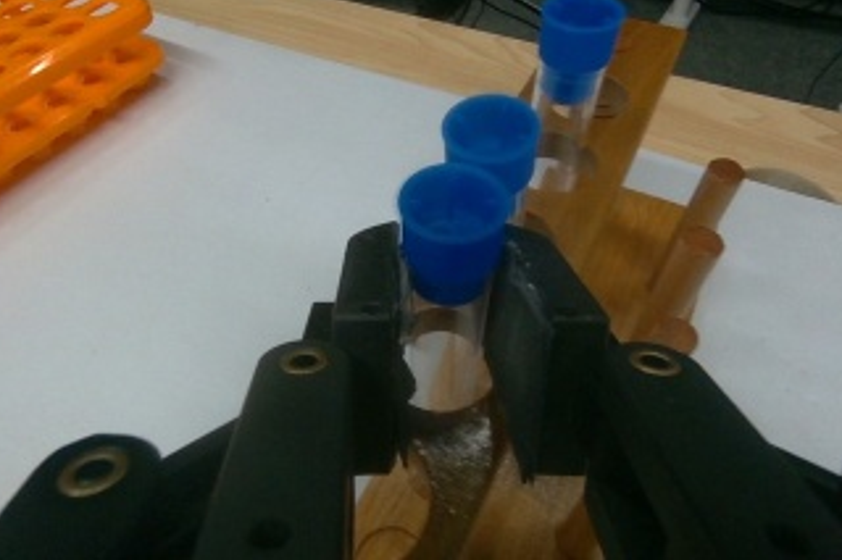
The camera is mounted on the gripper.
est. length of the blue cap seen at 453,198 (centimetres): 2
closer: the blue cap seen at 453,198 or the blue-capped test tube seen at 580,14: blue cap
